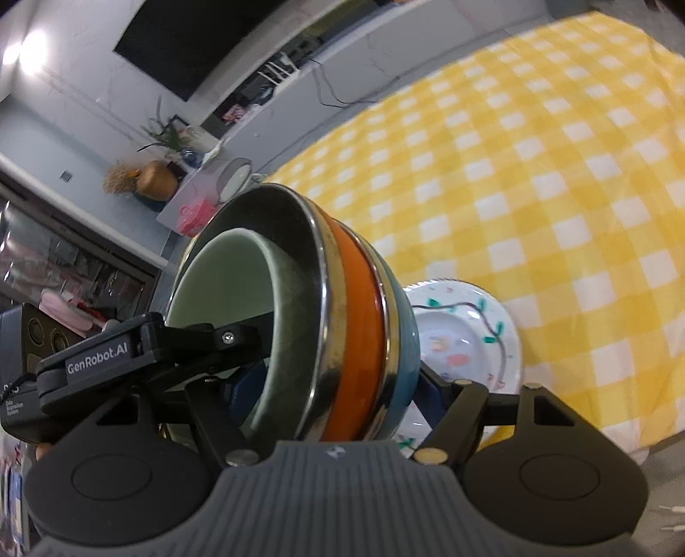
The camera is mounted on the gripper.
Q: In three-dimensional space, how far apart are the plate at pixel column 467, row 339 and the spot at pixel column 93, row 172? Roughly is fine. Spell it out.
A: Three hundred eleven centimetres
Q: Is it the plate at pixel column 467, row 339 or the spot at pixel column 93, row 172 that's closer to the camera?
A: The plate at pixel column 467, row 339
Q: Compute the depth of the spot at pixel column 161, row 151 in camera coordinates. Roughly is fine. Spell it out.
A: Two hundred eight centimetres
